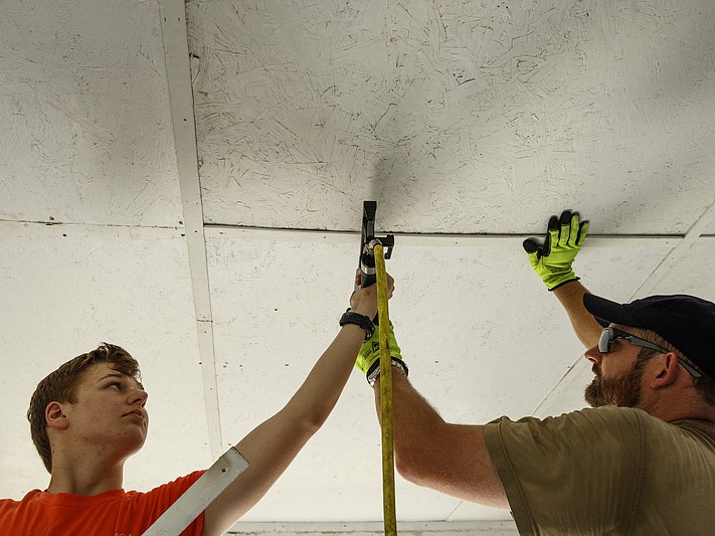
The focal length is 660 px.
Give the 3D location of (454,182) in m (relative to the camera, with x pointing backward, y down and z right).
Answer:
(-1.53, -0.20, 0.22)

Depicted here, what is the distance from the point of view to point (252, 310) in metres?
1.82

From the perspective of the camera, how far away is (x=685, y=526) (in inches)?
41.5

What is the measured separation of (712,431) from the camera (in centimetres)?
123

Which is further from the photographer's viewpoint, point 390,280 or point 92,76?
point 390,280

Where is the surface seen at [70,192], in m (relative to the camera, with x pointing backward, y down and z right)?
(-1.48, -0.17, -0.64)

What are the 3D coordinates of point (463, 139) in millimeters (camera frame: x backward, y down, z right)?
(-1430, -277, 227)

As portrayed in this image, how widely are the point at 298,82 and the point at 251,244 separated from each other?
481mm

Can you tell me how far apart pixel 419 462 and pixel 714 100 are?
96cm

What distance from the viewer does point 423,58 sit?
127 centimetres

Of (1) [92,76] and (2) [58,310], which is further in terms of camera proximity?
(2) [58,310]

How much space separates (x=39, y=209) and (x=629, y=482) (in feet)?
4.38

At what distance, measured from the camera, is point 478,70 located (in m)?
1.30

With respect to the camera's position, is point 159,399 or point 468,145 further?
point 159,399

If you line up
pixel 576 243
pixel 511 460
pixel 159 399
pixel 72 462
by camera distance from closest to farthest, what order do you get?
pixel 511 460, pixel 72 462, pixel 576 243, pixel 159 399

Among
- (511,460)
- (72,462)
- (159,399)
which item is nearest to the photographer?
(511,460)

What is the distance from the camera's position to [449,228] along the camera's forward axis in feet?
5.43

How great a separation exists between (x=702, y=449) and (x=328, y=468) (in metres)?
1.60

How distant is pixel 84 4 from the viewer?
115 cm

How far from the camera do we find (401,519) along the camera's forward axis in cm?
296

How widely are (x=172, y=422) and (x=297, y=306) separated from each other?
0.73 metres

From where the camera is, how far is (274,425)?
1223 millimetres

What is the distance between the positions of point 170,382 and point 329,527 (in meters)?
1.28
